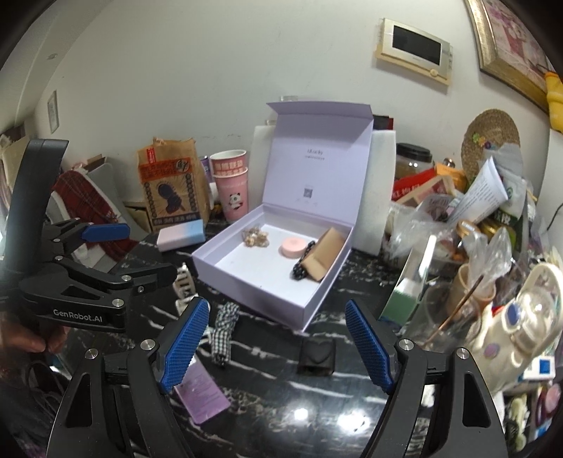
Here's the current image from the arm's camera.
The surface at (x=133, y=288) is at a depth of 11.5 centimetres.
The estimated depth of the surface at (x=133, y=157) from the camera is 88.5 centimetres.
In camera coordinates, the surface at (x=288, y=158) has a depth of 46.2 centimetres.
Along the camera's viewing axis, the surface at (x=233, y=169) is 47.1 centimetres out.
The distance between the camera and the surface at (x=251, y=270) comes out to 40.7 centimetres.
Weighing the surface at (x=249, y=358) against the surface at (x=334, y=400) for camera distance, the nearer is the surface at (x=334, y=400).
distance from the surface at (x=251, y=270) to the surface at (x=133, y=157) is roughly 97.5 centimetres
